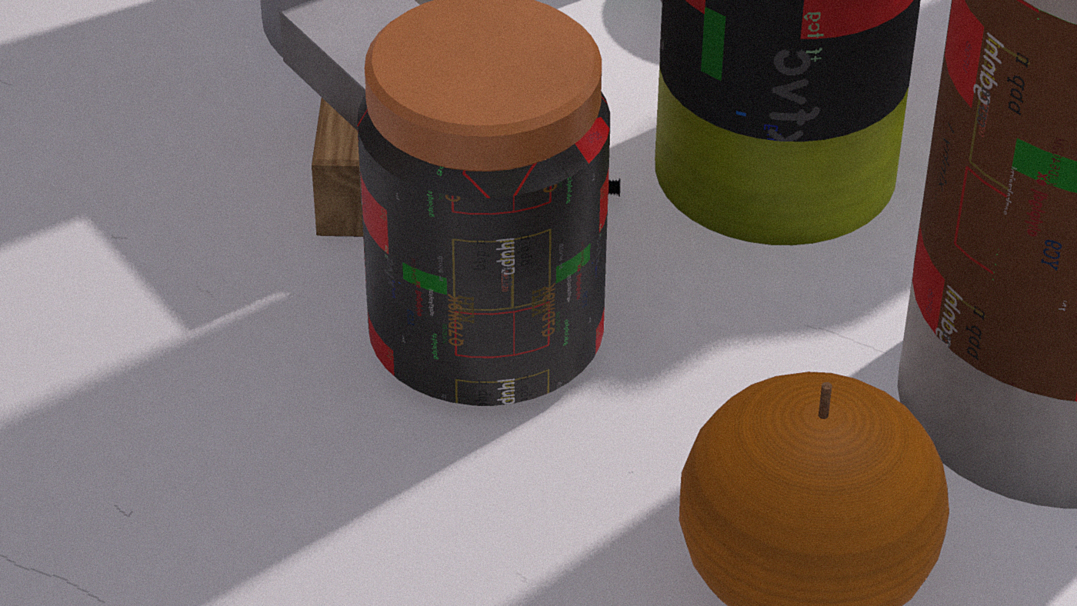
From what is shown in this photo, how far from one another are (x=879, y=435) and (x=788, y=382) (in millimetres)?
29

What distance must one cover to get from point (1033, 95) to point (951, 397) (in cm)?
10.7

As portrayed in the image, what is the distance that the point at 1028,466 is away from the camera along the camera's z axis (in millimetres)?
657

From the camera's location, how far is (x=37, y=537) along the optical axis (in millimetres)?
654

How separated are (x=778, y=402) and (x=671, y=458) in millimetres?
76

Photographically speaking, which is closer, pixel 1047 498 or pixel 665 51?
pixel 1047 498

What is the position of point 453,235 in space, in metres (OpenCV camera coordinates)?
(-0.022, -0.018, 0.643)

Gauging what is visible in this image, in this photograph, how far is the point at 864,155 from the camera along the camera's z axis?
28.75 inches

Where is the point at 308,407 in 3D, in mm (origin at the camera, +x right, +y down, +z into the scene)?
(-65, 29, 691)

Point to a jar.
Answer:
[485, 199]

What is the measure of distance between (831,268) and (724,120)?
57 millimetres

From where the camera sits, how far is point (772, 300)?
72.6 centimetres

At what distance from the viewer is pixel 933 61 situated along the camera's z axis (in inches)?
32.06

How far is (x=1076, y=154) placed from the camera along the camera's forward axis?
1.925 ft

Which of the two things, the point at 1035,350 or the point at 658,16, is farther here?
the point at 658,16

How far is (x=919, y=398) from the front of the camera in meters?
0.68

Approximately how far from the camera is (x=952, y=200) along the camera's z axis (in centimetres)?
62.7

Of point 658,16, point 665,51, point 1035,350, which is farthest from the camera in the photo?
point 658,16
